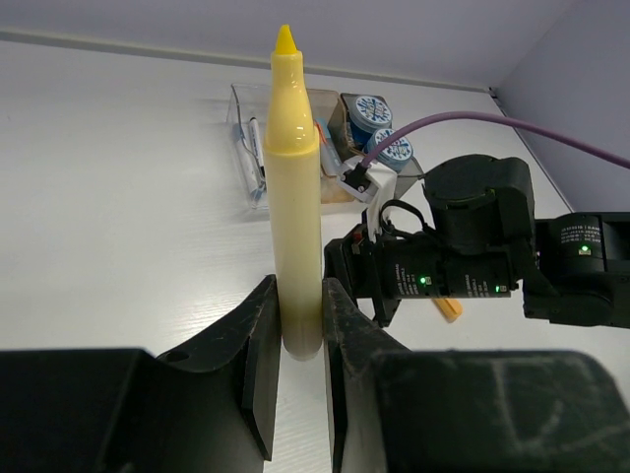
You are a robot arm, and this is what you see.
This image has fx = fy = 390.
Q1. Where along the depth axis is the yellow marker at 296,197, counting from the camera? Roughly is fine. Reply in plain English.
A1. I'd say 96 millimeters.

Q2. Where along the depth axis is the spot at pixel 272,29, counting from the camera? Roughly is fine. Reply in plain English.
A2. I'd say 627 millimeters.

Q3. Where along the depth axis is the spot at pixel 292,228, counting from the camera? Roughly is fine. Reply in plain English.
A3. I'd say 101 millimeters.

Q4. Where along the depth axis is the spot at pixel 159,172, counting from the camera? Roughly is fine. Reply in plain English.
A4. I'd say 463 millimeters.

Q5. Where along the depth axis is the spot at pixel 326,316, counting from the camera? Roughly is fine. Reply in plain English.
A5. I'd say 100 millimeters.

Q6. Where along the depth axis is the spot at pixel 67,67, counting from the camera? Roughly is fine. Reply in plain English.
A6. I'd say 494 millimeters.

